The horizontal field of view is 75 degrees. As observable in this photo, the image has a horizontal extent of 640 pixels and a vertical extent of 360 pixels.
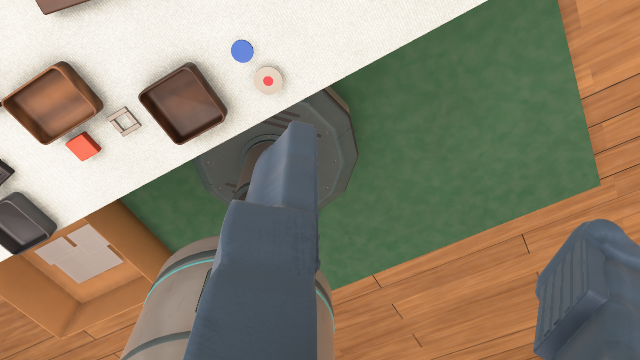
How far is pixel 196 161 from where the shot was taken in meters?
1.30

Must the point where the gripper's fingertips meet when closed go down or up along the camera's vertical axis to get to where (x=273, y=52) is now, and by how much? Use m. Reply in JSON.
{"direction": "up", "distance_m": 0.167}

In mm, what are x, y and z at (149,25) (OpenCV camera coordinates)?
(-223, -202, 543)

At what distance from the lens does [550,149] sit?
58.16 inches

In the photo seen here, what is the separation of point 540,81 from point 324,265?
106.3 cm

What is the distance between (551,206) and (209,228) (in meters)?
1.35

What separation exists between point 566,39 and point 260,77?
1134mm

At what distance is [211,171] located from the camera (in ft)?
4.23

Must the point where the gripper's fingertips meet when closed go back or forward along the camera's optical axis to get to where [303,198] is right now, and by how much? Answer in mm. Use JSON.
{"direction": "back", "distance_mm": 48}

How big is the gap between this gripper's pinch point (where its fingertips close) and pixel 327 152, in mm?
1107

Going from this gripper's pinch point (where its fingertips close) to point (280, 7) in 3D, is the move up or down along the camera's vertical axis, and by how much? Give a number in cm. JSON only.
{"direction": "up", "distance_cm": 21.6}

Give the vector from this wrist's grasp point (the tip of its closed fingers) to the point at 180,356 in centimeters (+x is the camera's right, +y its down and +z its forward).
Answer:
(-16.9, 22.5, 36.5)

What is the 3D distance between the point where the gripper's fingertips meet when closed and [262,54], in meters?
0.45

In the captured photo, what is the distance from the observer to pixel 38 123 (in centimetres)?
61.0

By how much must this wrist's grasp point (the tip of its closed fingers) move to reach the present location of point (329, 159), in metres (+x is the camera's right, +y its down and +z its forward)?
(0.034, -0.057, 1.117)

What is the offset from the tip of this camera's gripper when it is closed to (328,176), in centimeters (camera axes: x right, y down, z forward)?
(3.1, -0.6, 114.9)

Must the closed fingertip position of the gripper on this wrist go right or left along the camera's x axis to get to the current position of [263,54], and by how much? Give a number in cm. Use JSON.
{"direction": "left", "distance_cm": 7.2}

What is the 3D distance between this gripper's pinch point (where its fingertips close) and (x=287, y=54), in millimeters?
447

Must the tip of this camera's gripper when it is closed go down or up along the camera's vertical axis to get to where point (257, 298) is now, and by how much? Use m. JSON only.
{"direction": "down", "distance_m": 0.026}

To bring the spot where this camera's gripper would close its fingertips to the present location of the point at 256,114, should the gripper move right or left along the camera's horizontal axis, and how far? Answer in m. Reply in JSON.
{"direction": "left", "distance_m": 0.089}
